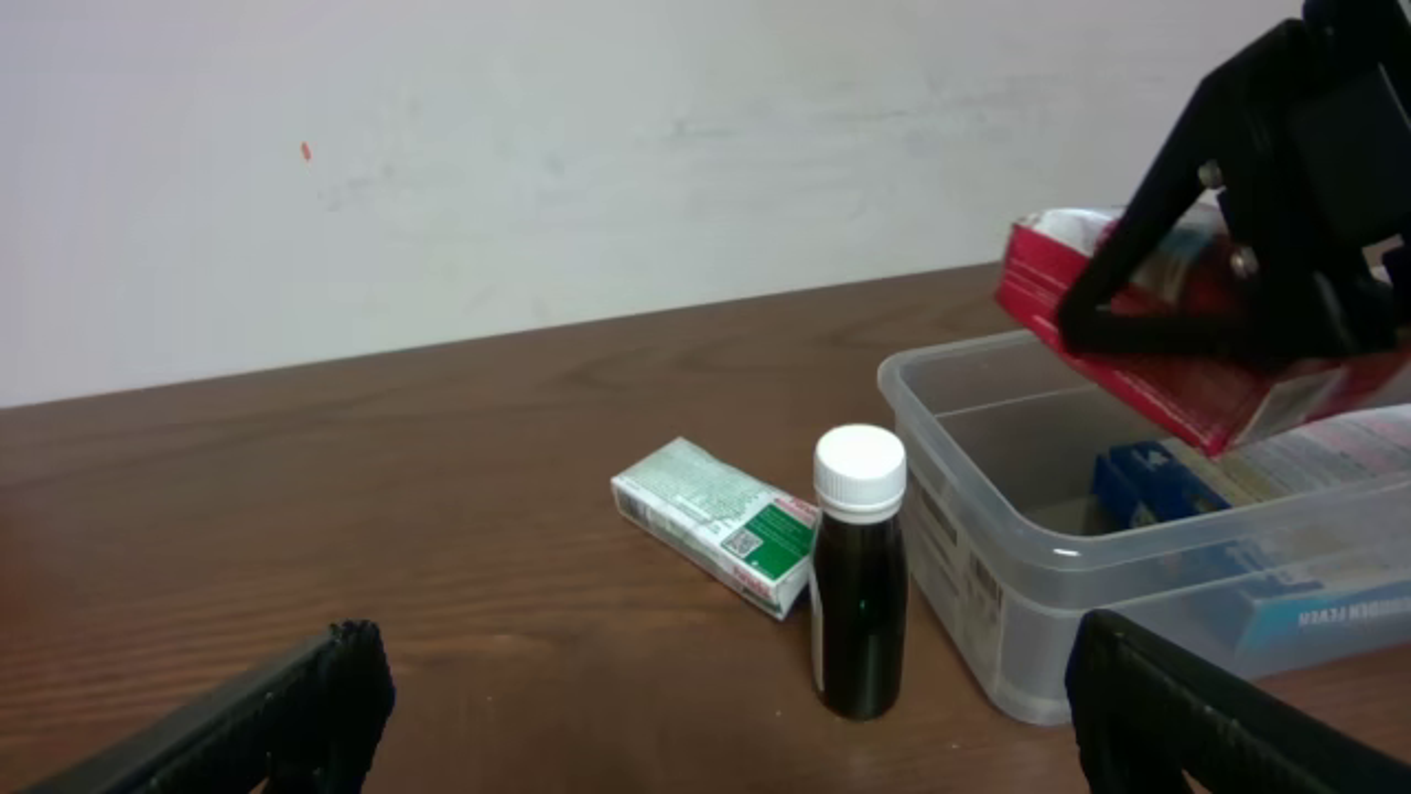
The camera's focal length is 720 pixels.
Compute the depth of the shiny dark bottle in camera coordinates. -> 9.0 inches
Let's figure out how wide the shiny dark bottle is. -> 1.3 inches
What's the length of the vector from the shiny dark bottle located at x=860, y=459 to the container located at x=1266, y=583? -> 5.4 inches
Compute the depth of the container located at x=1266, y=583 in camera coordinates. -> 9.0 inches
